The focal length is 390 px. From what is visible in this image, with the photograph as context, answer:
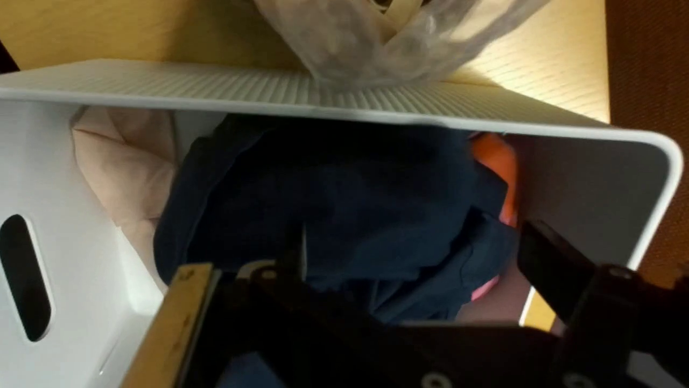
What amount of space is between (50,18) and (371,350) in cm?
36.9

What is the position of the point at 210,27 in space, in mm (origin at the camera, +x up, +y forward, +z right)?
(134, 316, -107)

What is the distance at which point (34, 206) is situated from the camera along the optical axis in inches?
10.77

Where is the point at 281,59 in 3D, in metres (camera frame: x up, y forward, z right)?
(0.112, 0.325, -0.052)

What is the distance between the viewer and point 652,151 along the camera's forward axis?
0.678 feet

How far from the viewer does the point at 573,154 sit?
26.8 cm

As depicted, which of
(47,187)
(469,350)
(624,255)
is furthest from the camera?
(47,187)

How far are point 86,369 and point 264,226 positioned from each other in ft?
0.909

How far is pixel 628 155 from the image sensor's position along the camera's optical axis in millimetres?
223

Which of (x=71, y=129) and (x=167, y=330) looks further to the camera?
(x=71, y=129)

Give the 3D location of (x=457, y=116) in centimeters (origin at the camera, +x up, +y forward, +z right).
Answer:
(3.9, 19.4, 5.6)

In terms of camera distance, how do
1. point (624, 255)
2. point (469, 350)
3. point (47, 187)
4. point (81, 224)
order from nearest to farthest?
point (469, 350) < point (624, 255) < point (47, 187) < point (81, 224)

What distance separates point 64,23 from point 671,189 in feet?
1.387

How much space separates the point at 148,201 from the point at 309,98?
192 millimetres

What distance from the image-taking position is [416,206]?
20.0 centimetres

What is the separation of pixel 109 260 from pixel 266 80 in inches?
9.59

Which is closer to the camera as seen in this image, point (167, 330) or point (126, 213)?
point (167, 330)

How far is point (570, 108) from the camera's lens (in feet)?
1.147

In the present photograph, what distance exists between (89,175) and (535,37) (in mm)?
379

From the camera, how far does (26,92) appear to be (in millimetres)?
182

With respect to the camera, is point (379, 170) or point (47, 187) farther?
point (47, 187)

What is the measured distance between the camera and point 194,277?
0.110 m

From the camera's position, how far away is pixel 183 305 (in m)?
0.097
